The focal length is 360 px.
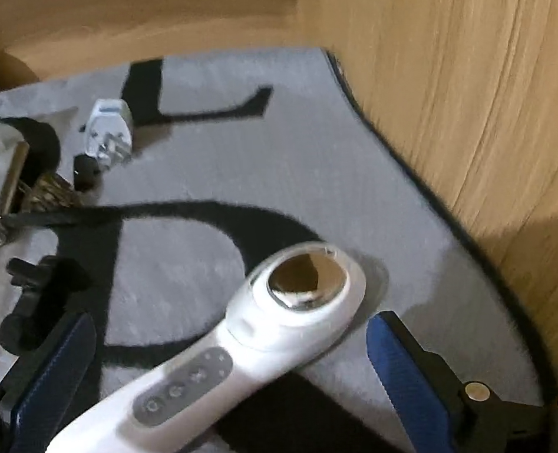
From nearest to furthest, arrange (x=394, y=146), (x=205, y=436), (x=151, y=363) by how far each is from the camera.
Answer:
1. (x=205, y=436)
2. (x=151, y=363)
3. (x=394, y=146)

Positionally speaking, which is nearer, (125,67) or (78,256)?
(78,256)

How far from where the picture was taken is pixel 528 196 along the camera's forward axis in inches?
5.51

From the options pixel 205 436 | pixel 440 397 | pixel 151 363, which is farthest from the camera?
pixel 151 363

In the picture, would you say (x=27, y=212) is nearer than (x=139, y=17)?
Yes

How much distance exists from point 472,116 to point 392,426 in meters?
0.155

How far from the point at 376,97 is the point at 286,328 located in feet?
0.701

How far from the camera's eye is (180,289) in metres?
0.174

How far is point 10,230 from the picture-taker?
193mm

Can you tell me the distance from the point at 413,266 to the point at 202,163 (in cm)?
15.7

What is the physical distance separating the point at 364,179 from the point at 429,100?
6.9cm

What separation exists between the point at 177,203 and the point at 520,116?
0.198 m

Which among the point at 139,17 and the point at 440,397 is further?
the point at 139,17

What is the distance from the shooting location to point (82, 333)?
94 mm

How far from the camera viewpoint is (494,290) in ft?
0.546

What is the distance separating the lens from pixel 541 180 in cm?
13.1

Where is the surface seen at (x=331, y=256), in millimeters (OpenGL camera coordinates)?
(22, -12, -151)

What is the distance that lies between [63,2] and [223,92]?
0.859 ft

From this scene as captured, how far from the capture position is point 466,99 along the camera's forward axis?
170 millimetres

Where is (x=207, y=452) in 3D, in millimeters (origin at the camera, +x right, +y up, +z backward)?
(-24, -86, -117)

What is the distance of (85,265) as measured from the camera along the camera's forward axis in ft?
0.591

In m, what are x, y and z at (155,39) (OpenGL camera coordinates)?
(-0.153, 0.243, -0.405)

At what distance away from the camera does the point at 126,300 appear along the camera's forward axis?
16.6cm
